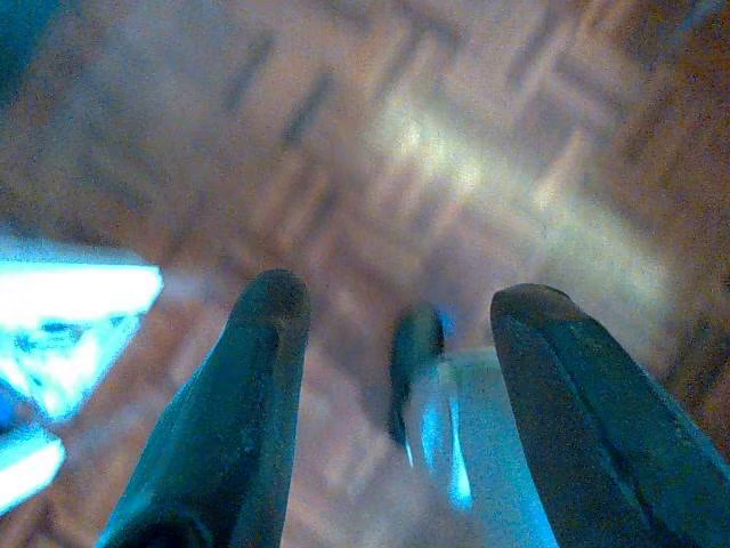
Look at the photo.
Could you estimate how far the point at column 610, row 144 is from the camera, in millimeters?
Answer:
673 mm
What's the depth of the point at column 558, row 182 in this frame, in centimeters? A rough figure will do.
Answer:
67 cm
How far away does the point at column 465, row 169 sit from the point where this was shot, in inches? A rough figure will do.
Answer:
27 in
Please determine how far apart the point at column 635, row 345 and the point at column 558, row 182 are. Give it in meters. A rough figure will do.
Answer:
0.26 m
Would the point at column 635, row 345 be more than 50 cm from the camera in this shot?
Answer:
Yep
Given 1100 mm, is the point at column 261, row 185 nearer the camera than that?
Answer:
Yep
